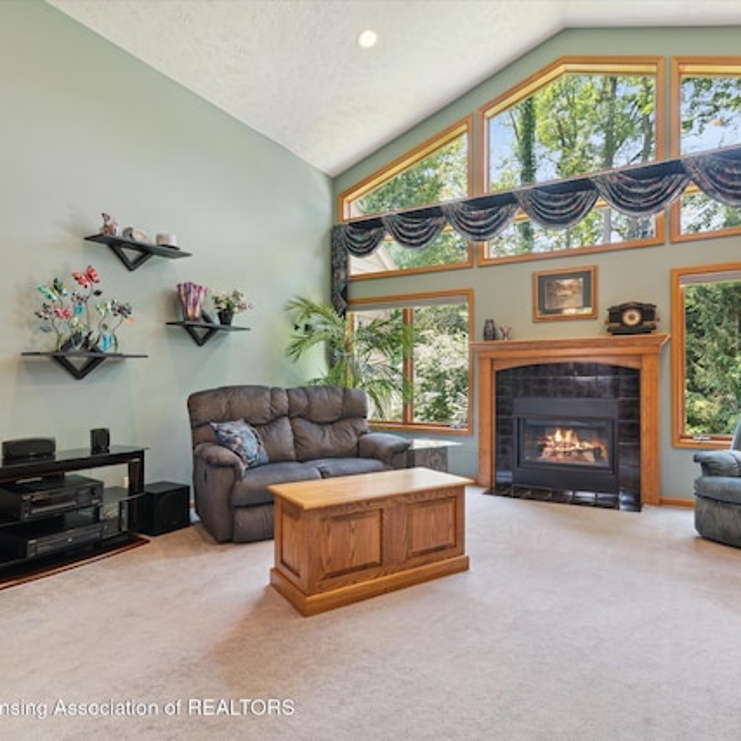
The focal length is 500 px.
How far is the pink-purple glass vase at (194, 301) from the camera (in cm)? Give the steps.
Endpoints: (191, 281), (191, 321)
Physical span: about 34.2 cm
Span in the image = 321 - 281 = 40 px
Distance from the camera = focal length * physical span / span in the image = 500 * 34.2 / 40 = 427.5 cm
